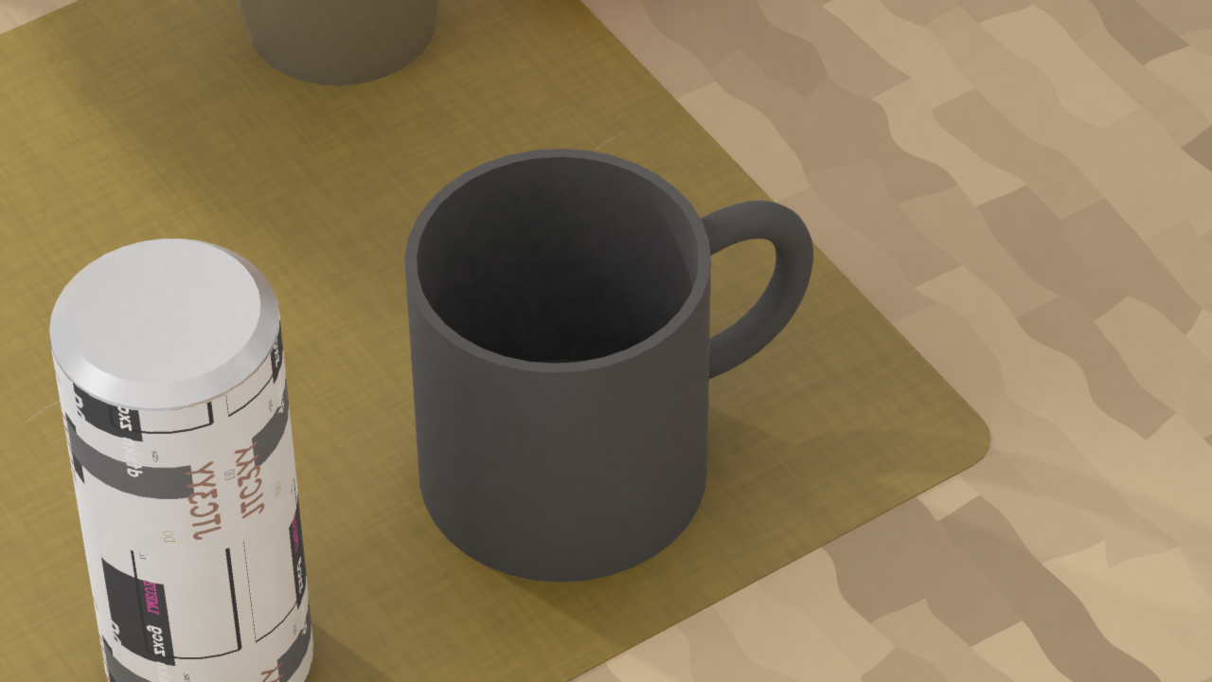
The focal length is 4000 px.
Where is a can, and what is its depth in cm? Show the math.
Position in the image: (184, 465)
Endpoints: (72, 476), (294, 453)
Size in pixels = √((294 − 72)² + (476 − 453)²) = 223 px
Real size ≈ 5.2 cm
Depth = focal length × real size / size in pixels = 4000 × 5.2 / 223 = 93.3 cm
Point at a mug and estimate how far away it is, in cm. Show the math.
Position in the image: (571, 296)
Endpoints: (517, 576), (636, 163)
Size in pixels = √((636 − 517)² + (576 − 163)²) = 430 px
Real size ≈ 11.1 cm
Depth = focal length × real size / size in pixels = 4000 × 11.1 / 430 = 103.3 cm
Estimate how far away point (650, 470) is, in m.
1.017
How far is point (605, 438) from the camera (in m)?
0.999
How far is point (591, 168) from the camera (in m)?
1.028
